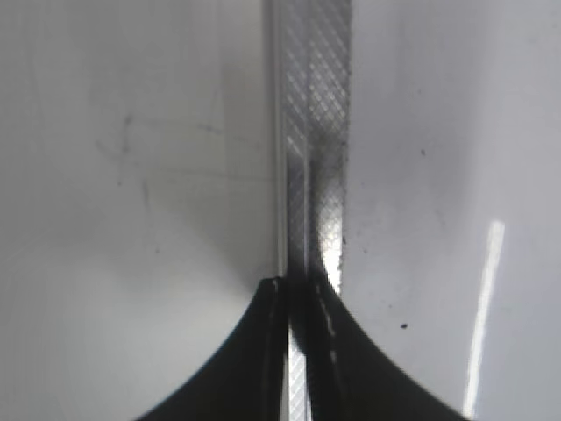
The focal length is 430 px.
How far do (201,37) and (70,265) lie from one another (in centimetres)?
7.3

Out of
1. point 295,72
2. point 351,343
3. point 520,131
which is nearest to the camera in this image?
point 351,343

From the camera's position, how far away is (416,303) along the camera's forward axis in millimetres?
135

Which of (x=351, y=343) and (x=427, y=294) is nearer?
(x=351, y=343)

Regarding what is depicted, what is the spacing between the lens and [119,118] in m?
0.113

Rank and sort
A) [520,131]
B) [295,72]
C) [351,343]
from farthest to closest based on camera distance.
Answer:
[520,131], [295,72], [351,343]

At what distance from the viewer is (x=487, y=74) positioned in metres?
0.116

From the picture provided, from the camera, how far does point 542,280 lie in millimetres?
148

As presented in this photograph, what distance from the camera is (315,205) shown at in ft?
0.375

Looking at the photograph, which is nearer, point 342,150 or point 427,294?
point 342,150

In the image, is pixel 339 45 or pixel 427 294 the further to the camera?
pixel 427 294

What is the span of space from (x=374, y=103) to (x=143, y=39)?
0.059m

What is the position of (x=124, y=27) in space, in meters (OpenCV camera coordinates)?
(-0.038, -0.041, 0.107)

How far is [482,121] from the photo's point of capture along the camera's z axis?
0.120 meters

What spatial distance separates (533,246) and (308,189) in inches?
3.17

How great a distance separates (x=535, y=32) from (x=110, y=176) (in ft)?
0.395

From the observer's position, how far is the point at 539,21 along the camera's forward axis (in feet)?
0.380

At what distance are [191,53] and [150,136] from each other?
0.079 feet

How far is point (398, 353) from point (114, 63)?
12.1 centimetres

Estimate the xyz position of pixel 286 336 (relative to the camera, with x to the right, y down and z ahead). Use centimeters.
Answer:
(0.1, 2.8, 8.7)

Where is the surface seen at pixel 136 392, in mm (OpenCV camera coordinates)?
(-46, 63, 140)

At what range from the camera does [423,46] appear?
0.359 feet

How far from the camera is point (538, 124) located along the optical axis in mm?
126
